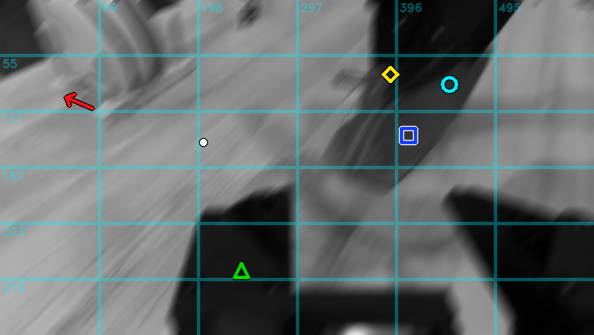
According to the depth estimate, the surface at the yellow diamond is 26.5 cm from the camera.
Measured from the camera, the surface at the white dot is 34.6 cm away.
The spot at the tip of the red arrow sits 36.1 cm from the camera.
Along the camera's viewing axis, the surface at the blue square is 31.5 cm out.
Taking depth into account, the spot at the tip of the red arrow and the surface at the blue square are 35.5 cm apart.
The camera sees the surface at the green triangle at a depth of 11.0 cm.
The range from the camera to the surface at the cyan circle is 31.7 cm.
